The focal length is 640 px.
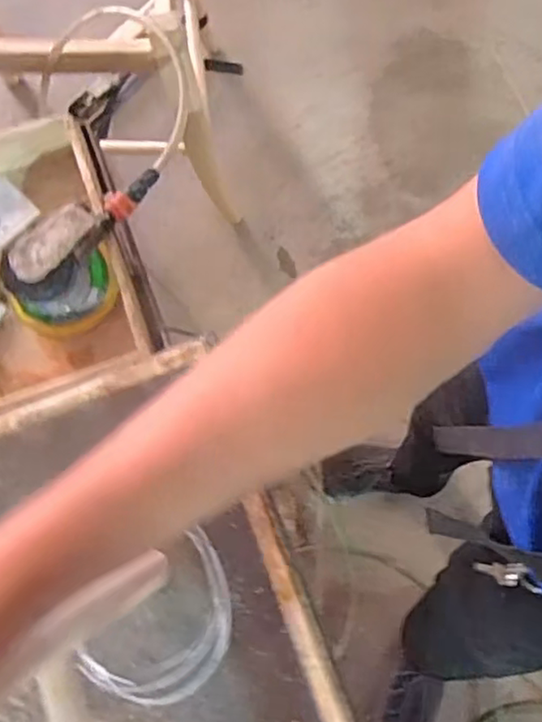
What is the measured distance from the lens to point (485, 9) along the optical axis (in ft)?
5.174

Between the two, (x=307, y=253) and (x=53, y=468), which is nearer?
(x=53, y=468)

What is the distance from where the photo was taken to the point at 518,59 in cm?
152.6

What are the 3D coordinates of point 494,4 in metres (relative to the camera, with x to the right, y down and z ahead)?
(0.547, -0.872, 1.493)

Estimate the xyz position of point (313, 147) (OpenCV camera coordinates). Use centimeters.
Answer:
(10.3, -50.7, 148.4)

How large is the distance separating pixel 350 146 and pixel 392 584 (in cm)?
97.1

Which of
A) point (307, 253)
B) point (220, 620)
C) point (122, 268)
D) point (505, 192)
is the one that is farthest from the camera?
point (307, 253)

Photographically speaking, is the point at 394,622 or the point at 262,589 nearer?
the point at 262,589

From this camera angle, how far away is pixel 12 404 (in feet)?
2.081

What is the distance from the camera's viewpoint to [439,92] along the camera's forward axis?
4.929 feet

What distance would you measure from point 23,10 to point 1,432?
1.056 m

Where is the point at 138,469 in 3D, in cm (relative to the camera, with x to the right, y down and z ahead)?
(-4.5, 3.6, 22.3)

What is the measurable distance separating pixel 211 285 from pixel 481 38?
3.034 feet

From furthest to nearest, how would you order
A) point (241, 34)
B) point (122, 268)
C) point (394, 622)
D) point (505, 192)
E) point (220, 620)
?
1. point (241, 34)
2. point (394, 622)
3. point (122, 268)
4. point (220, 620)
5. point (505, 192)

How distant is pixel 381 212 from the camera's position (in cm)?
143.5

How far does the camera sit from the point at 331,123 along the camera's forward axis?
4.923ft

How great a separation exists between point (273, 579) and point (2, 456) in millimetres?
273

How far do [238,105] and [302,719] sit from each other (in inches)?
51.57

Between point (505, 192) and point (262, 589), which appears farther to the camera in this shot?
point (262, 589)

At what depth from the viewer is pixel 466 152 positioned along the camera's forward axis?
1.491 metres

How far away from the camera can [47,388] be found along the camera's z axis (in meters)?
0.641

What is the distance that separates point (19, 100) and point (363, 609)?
4.443 feet

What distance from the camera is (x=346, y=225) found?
4.644 feet
